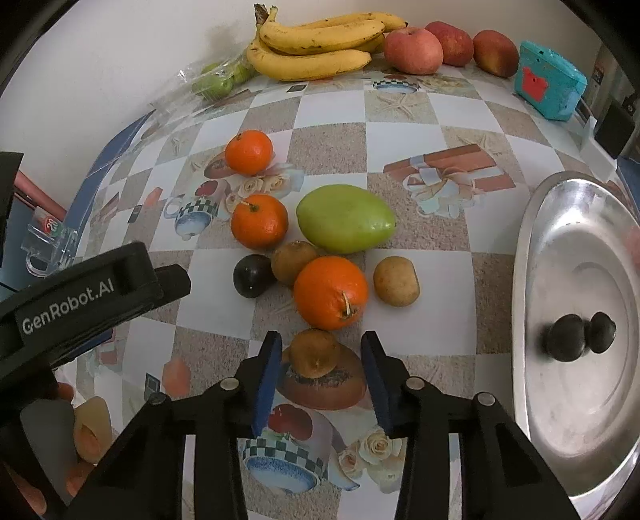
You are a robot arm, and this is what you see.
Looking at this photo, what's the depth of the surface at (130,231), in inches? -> 8.6 inches.
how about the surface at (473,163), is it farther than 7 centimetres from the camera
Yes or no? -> Yes.
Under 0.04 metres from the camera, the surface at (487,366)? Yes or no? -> No.
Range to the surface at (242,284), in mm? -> 137 millimetres.
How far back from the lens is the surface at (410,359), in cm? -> 12.0 centimetres.
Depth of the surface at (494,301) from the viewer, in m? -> 0.117 metres.
